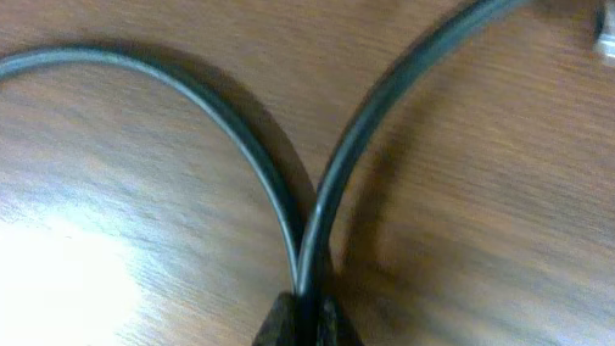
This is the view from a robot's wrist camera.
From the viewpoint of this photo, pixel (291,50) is 92mm away.
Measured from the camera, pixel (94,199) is 106mm away.
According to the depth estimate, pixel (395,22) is 87mm from the camera.
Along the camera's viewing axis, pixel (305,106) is 93mm out.
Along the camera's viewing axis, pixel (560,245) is 83mm out.
